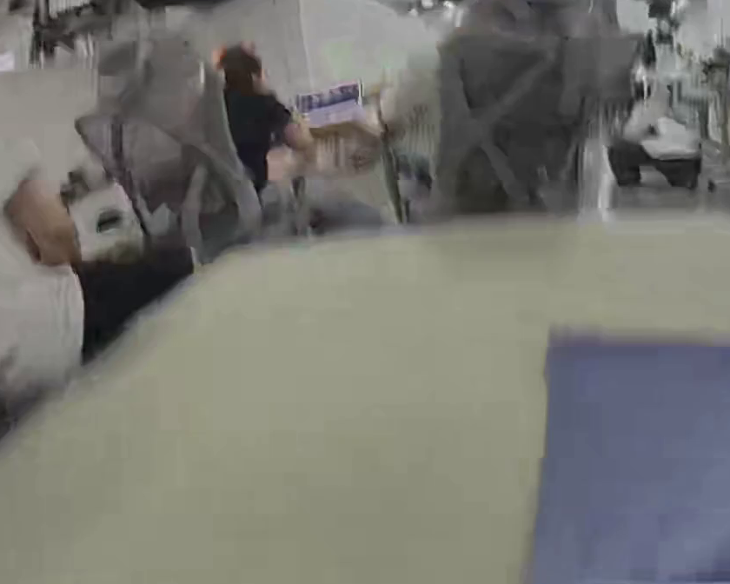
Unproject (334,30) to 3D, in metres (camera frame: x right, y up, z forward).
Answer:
(-0.721, 3.840, 6.950)

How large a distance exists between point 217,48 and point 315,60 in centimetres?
168.2

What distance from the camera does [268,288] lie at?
0.936 metres

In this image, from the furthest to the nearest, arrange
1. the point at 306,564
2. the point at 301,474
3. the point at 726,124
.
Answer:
the point at 726,124, the point at 301,474, the point at 306,564

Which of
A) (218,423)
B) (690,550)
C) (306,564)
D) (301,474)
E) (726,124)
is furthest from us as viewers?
(726,124)

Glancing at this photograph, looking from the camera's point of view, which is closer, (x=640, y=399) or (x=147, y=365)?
(x=640, y=399)

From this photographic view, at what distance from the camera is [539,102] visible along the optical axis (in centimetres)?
104.3

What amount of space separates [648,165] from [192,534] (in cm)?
374.0

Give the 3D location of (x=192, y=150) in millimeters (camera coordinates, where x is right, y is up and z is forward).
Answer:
(-503, 402, 1368)

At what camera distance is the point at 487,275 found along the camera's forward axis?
2.405 ft

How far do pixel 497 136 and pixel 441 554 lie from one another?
3.438 ft

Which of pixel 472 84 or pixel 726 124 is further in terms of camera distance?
pixel 726 124

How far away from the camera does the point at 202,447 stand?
486mm

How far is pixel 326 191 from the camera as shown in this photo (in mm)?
1871

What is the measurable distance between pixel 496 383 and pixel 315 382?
20.4cm

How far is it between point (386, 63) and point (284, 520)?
27.636 feet

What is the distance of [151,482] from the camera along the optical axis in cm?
45.3

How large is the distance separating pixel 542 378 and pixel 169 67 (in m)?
1.280

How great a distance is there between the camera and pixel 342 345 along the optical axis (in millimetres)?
620

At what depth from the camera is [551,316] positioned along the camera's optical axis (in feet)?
1.821

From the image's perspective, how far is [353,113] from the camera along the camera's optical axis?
211.5 cm

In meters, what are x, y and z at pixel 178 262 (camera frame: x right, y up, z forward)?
(-0.458, 0.087, 1.196)
